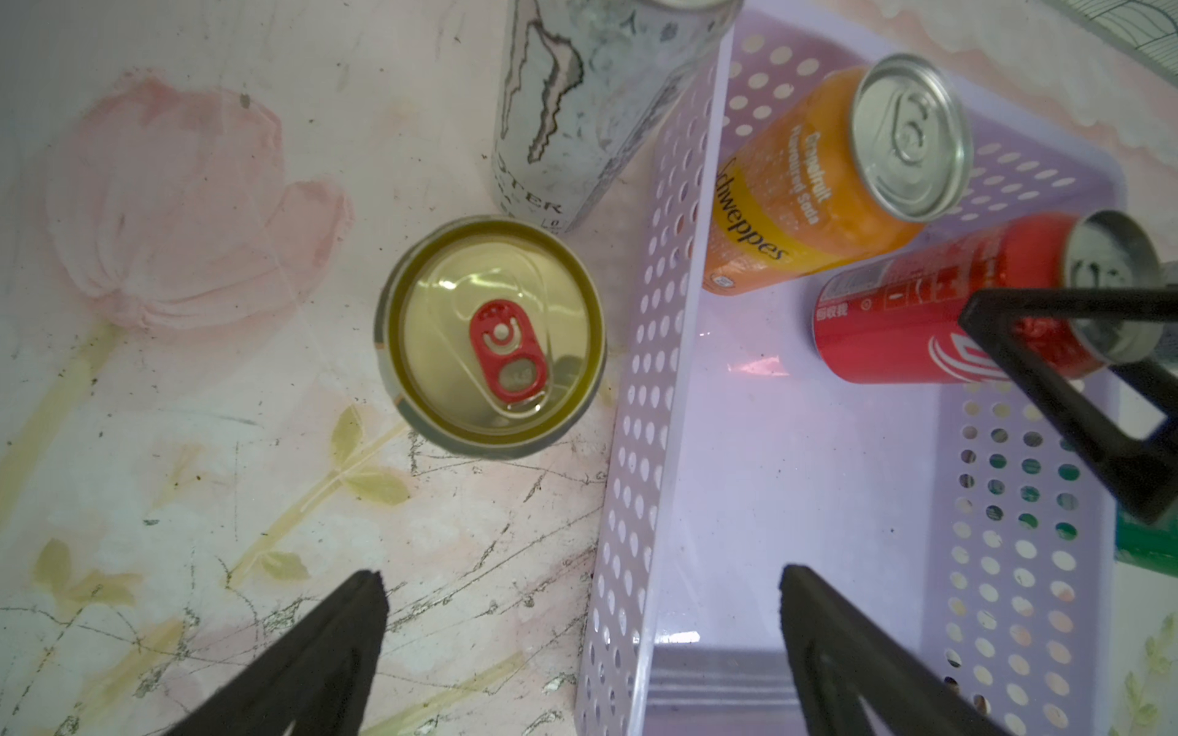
The span of the gold-topped can at (x=488, y=313) from edge to edge is 0.06 meters.
The range from the camera to the silver-white can at (x=599, y=59) is 0.10 meters.
From the lens, the orange can at (x=853, y=172) is about 0.14 meters away.
Between the gold-topped can at (x=488, y=313) and the basket, the object deeper in the scene is the basket.
